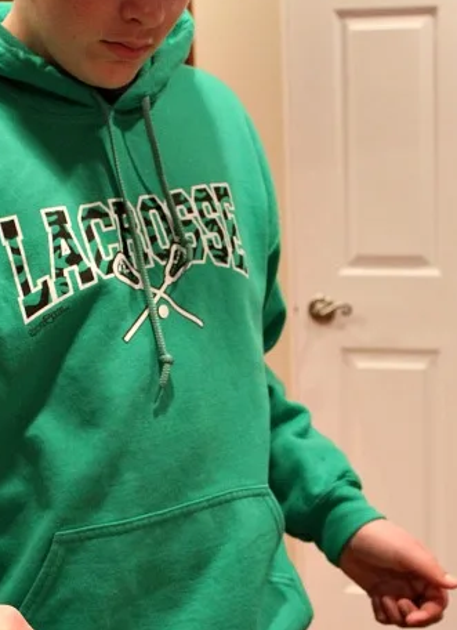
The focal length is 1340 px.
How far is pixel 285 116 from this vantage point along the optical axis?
333 cm

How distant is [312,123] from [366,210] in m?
0.25

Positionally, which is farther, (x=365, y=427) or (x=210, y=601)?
(x=365, y=427)

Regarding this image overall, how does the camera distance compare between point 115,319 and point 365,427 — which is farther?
point 365,427

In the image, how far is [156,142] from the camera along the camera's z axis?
4.42 feet

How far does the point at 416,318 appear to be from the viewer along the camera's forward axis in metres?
3.29

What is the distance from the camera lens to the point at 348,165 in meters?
3.30

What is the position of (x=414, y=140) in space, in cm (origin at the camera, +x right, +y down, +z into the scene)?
(45, -42, 324)

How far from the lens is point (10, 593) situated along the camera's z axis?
3.86ft

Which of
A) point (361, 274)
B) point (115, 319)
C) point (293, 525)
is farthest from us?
point (361, 274)

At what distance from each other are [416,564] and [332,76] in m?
2.11

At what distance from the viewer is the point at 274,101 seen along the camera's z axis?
3410 millimetres

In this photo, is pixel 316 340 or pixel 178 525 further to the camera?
pixel 316 340

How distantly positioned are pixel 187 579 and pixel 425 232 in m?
2.12

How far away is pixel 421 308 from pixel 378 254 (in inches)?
6.6

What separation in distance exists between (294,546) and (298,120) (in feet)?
3.60

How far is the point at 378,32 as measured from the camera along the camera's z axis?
322 centimetres

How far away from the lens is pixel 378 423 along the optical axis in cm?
335

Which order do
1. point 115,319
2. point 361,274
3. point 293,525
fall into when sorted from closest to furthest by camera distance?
1. point 115,319
2. point 293,525
3. point 361,274

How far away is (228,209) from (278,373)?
6.93 ft

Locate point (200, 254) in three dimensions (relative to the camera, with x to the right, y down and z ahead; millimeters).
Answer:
(-27, -59, 1334)

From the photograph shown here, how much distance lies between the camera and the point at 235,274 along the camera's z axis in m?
1.36

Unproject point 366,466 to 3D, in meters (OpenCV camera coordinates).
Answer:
(0.35, 0.38, 3.37)
